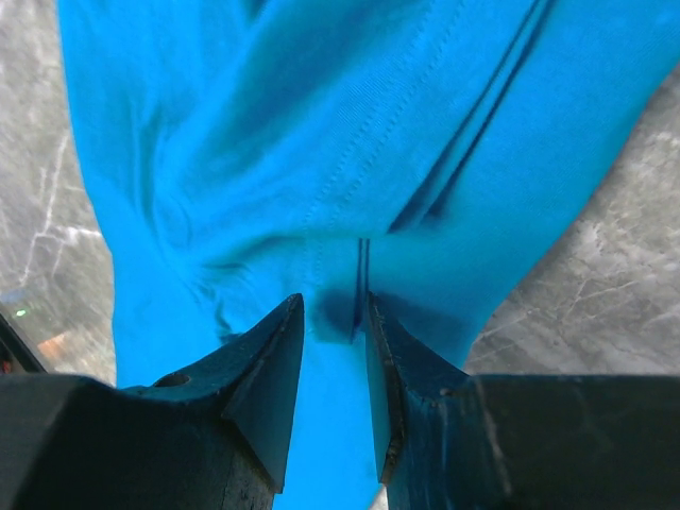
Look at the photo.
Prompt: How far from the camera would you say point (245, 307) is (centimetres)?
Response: 17.9 centimetres

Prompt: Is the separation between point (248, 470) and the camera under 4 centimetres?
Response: no

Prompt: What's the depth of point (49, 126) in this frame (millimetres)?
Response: 250 millimetres

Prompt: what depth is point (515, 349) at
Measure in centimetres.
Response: 13.1 centimetres

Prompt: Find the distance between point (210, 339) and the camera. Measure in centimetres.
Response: 20.2 centimetres

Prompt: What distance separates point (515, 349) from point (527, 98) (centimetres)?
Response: 7.5 centimetres

